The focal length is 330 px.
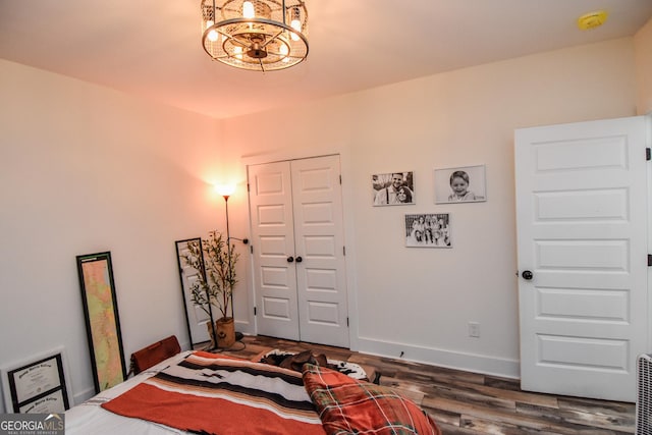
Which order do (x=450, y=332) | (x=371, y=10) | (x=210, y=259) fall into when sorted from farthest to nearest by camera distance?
1. (x=210, y=259)
2. (x=450, y=332)
3. (x=371, y=10)

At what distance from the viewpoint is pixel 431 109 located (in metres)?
3.01

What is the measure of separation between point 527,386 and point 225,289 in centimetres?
313

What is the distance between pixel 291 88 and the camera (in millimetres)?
3131

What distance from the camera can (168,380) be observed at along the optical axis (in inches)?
74.5

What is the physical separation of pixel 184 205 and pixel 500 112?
3.25 m

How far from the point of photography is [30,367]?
2.31 meters

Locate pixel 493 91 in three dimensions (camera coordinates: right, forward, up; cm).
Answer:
(143, 278, 108)

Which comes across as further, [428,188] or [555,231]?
[428,188]

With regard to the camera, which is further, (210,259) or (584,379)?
(210,259)

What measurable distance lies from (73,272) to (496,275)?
139 inches

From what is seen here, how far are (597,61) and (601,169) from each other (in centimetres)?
84

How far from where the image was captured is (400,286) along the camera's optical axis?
10.6 feet

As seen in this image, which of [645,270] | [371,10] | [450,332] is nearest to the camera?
[371,10]

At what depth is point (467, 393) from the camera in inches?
102

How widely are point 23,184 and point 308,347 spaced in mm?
2895

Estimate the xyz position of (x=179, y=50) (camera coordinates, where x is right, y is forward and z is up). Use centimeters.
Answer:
(-103, 231, 118)

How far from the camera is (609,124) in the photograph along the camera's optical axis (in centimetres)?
234

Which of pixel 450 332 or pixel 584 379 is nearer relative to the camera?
pixel 584 379

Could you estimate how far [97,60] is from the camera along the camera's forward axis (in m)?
2.42

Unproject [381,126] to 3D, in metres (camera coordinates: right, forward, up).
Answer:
(0.55, 3.23, 0.90)

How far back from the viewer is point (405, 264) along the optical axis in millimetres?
3188

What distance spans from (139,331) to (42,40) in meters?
2.42
